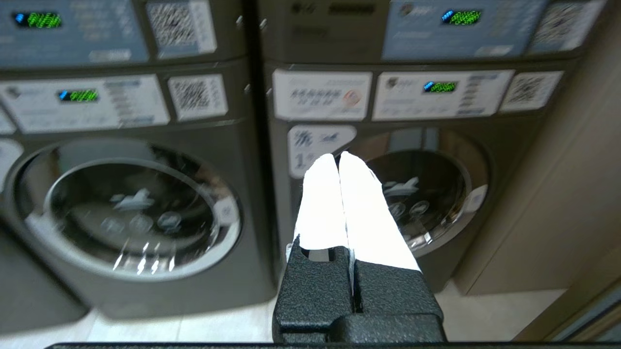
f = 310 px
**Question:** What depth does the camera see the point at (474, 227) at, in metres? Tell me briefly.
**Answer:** 1.020 metres or so.

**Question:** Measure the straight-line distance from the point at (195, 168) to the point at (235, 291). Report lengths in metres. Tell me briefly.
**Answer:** approx 0.593 metres

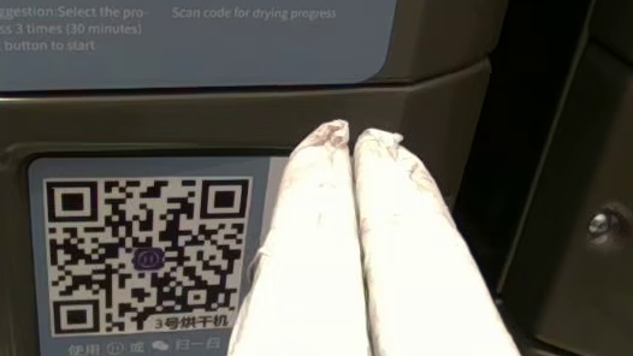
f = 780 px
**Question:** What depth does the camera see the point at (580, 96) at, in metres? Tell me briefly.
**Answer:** 0.307 metres or so.

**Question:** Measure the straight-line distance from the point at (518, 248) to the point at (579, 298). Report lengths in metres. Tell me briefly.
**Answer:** approx 0.034 metres

